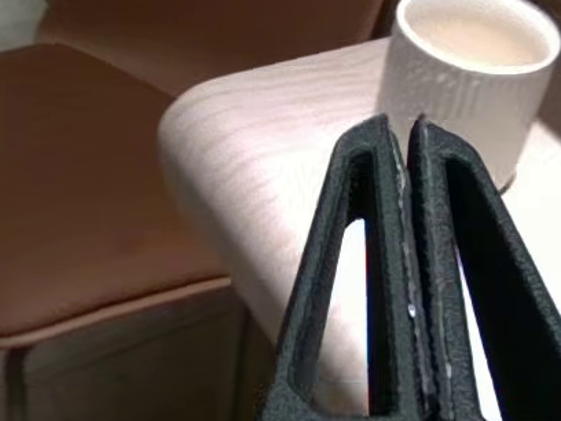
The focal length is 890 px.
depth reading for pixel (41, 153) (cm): 99.7
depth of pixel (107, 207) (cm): 93.1
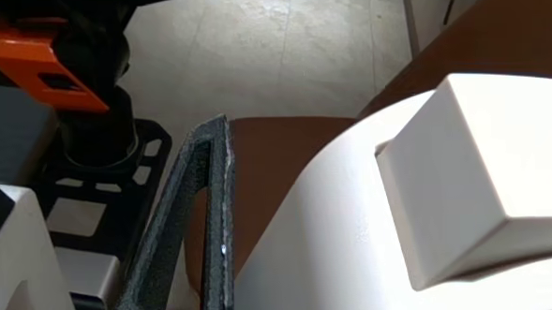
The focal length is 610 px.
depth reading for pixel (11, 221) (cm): 37.0
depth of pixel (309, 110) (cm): 204.9
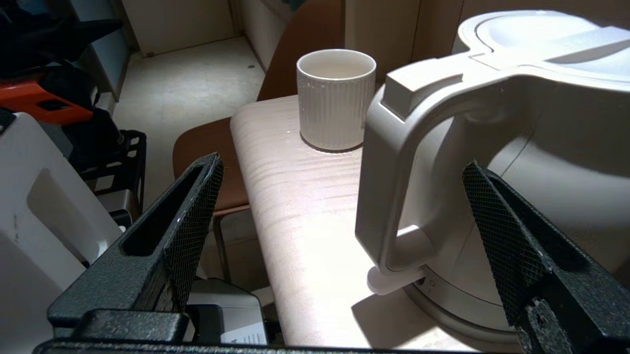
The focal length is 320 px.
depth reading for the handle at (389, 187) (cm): 15.2
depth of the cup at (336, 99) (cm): 37.5
